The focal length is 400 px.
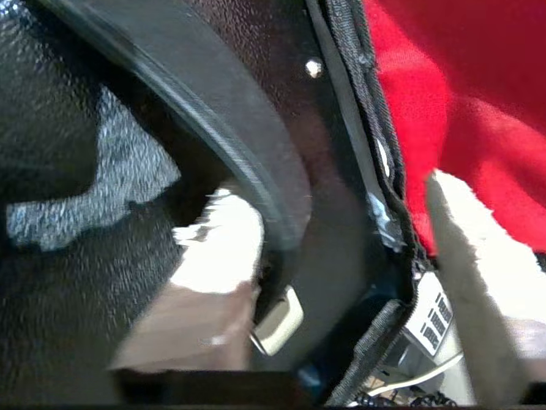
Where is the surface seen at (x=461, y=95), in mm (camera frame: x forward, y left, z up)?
(179, -89, 52)

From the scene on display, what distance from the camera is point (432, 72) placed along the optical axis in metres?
0.18

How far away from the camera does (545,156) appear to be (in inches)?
6.77

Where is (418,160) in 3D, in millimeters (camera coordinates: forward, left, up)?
(220, -84, 25)

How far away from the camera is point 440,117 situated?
194 millimetres

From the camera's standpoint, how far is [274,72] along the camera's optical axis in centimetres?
16.8

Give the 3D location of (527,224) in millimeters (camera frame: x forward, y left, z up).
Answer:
(208, -142, -11)

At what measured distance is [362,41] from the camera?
0.17 meters

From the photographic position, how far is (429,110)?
194 mm

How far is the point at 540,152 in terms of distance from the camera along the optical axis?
17.2 centimetres

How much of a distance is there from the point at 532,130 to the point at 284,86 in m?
0.11

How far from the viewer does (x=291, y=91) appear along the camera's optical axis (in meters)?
0.17

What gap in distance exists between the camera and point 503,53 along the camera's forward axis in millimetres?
151
